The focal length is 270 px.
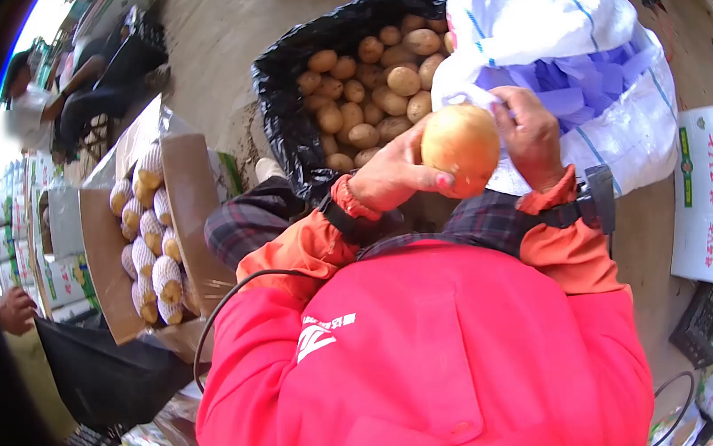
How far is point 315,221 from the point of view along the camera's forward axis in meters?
0.29

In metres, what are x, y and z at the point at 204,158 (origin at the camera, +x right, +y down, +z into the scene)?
(-0.400, -0.155, 0.608)

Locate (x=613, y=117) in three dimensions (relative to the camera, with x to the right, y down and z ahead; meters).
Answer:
(0.376, -0.156, 0.243)

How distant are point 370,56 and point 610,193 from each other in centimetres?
64.1

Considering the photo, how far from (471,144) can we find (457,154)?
1.5cm

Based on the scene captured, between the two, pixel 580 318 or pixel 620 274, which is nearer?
pixel 580 318

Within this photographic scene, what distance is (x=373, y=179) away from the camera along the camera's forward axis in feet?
0.83

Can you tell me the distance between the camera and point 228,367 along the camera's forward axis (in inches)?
7.31

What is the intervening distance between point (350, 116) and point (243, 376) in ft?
2.02

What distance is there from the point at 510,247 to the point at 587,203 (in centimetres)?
20.1

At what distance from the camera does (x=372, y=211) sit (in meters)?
0.28

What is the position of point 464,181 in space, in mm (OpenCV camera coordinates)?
(90, -35, 214)

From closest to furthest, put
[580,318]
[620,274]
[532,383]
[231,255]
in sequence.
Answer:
[532,383] → [580,318] → [231,255] → [620,274]

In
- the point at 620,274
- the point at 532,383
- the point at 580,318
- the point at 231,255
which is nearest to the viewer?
the point at 532,383

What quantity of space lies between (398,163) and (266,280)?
193 mm

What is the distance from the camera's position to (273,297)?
10.31 inches

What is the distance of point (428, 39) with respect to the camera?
481mm

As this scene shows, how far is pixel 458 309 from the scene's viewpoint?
0.19 m

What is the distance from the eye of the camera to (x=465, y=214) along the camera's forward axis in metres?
0.46

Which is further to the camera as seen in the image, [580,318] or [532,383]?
[580,318]

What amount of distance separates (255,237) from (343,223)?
207 mm

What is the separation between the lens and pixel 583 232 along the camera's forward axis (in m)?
0.21
